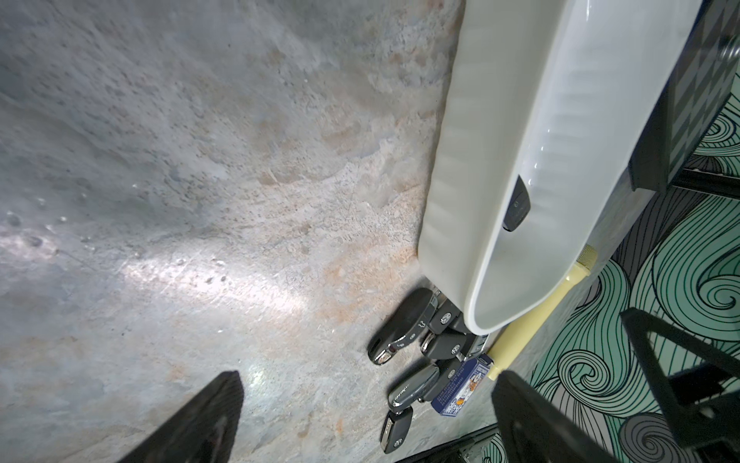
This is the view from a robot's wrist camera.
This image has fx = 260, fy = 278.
Query: How must the box @ x=448, y=402 translate in the camera frame (left/right, up/down, forward/back) to arrive where the small black chrome-rimmed car key @ x=440, y=346 is? (Unit: centimetres) A rough figure will do. Use signs: + is right and down and forward.
Result: (-3, -11, -8)
Query: is the glossy black car key @ x=414, y=386 sitting to the left of the fingers? Return a boolean.
Result: False
